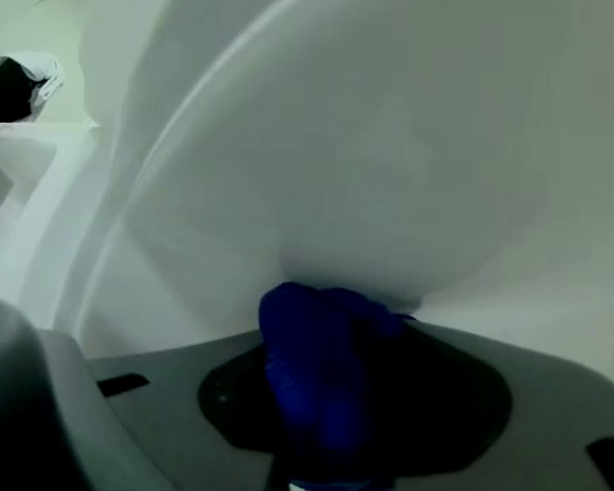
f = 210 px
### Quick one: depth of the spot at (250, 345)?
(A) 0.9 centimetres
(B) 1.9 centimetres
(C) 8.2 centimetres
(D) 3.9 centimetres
(C)

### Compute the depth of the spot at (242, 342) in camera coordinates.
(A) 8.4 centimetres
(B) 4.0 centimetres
(A)

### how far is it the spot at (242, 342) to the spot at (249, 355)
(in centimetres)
1.1 centimetres

